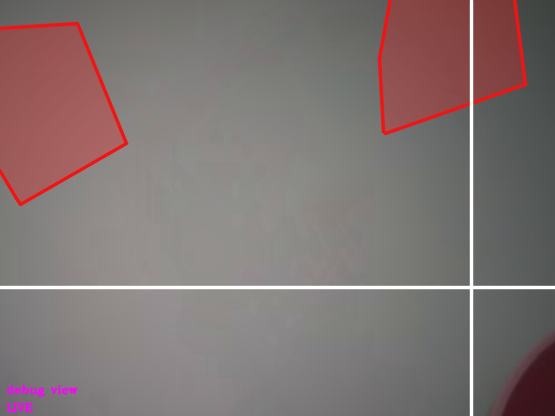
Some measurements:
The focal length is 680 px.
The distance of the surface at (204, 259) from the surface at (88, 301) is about 6 cm.
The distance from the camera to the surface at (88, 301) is 33 cm.
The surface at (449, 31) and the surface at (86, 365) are 32 cm apart.
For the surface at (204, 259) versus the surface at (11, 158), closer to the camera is the surface at (11, 158).
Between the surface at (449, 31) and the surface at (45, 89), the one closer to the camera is the surface at (45, 89).
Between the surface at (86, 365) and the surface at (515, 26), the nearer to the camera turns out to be the surface at (86, 365).
